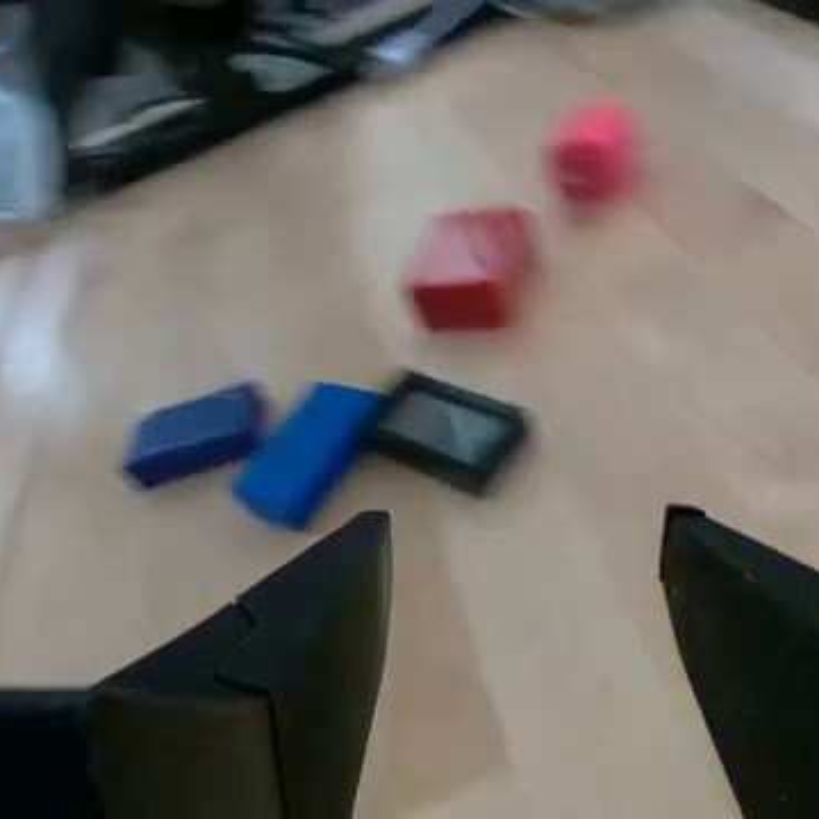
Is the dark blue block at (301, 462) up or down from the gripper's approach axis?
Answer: Down.
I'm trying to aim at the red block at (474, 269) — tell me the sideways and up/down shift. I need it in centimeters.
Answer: 0.2cm left and 0.4cm up.
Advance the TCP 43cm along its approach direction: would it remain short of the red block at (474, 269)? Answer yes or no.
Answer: No.
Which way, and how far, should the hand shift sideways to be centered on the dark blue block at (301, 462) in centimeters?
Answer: 6.9cm left.
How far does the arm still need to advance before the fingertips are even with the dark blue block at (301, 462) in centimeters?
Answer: 16.2cm.
